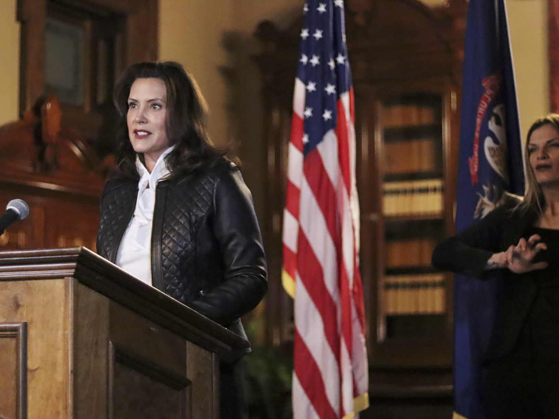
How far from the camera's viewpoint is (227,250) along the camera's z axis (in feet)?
12.8

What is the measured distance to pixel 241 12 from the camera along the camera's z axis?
513 inches

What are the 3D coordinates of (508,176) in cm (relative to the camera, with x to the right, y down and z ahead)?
(88, -13, 699)

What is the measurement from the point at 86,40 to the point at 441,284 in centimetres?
257

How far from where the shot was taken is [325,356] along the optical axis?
757cm

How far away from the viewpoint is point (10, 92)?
9.08 metres

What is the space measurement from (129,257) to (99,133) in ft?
22.2

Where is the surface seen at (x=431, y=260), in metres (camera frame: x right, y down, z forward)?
(0.53, 0.18, 6.29)

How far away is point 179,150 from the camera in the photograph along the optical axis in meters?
4.10

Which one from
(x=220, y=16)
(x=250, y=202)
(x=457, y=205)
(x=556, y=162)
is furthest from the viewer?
(x=220, y=16)

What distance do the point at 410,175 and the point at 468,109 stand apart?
3923 millimetres

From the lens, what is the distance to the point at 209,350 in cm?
320

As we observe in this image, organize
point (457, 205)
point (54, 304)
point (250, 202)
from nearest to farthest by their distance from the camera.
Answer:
point (54, 304) → point (250, 202) → point (457, 205)

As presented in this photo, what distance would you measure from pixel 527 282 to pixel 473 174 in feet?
5.12

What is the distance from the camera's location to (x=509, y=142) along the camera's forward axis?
710 centimetres

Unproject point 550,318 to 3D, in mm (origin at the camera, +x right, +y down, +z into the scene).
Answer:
(812, 327, 5416)

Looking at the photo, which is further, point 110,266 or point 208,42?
point 208,42

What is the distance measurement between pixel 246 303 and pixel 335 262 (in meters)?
4.08

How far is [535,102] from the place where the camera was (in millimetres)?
10964

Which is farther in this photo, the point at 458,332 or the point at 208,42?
the point at 208,42

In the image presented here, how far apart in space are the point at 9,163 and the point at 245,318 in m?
4.07

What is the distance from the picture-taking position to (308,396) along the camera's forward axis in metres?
7.53

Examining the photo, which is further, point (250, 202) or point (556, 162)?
point (556, 162)
